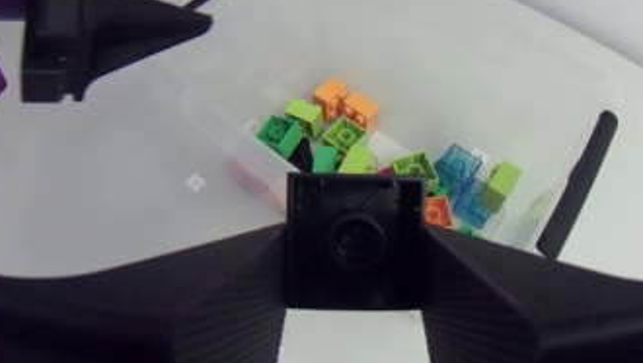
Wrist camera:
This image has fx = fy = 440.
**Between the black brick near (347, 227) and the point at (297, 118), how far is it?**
about 12.9 inches

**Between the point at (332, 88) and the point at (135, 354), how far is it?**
about 16.0 inches

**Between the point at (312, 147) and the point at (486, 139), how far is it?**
about 6.5 inches

